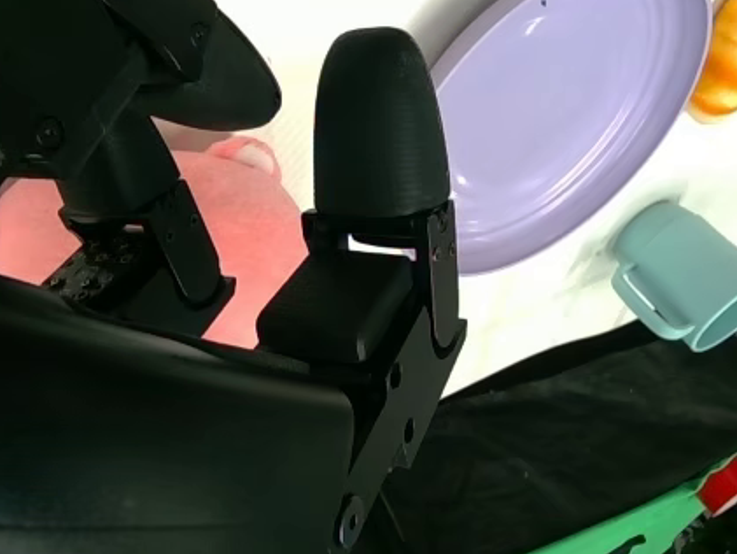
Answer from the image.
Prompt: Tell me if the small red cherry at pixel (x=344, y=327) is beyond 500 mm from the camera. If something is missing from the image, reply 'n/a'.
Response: n/a

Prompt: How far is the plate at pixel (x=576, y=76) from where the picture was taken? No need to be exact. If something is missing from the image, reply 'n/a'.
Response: 362 mm

